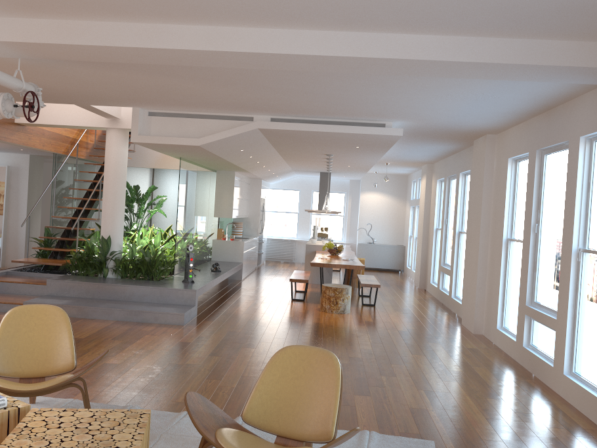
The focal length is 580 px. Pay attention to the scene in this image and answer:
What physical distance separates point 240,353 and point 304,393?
292cm

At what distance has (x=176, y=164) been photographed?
12.8 metres

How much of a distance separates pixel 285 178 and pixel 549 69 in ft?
40.4

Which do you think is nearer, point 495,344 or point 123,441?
point 123,441

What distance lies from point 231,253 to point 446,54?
28.5ft

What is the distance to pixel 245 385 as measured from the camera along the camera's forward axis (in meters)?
4.99

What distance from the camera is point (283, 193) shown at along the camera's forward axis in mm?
17360

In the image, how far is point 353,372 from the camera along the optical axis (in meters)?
5.61

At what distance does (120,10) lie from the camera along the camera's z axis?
3893 mm

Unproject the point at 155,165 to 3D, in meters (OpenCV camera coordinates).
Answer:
(-3.17, -1.29, 12.82)

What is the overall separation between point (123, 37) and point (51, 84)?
245 cm

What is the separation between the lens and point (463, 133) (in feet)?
26.0

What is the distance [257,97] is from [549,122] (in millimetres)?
3021

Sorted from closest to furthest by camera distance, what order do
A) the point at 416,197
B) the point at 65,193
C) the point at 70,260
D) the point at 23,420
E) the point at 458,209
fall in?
the point at 23,420 < the point at 70,260 < the point at 458,209 < the point at 65,193 < the point at 416,197

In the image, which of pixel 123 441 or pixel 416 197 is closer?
pixel 123 441

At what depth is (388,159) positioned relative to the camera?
39.5 feet

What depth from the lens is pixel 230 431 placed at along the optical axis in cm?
295

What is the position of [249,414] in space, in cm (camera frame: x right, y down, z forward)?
(-27, 106, 322)

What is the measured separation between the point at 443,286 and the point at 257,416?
8321 millimetres

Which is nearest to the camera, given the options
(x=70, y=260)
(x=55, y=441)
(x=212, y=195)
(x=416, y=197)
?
(x=55, y=441)

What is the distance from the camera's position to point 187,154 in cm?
870

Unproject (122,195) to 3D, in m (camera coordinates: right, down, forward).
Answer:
(-2.62, -0.42, 8.63)

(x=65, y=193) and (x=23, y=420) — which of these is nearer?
(x=23, y=420)
